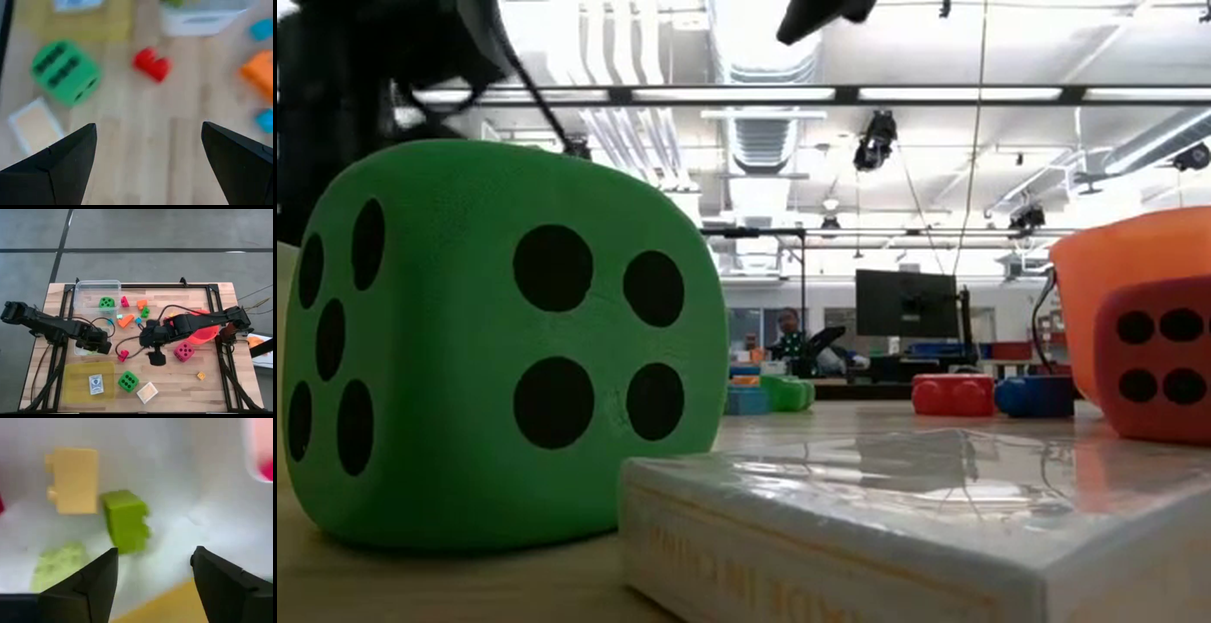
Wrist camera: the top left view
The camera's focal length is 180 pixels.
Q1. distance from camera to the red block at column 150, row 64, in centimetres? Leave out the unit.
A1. 31.0

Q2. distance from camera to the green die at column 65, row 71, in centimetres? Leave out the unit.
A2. 26.1

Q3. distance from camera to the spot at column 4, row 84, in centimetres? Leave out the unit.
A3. 33.9

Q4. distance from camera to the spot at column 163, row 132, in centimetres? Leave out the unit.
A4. 32.6

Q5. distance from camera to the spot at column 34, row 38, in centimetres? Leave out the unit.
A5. 35.2

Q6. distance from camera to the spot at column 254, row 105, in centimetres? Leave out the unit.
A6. 33.2

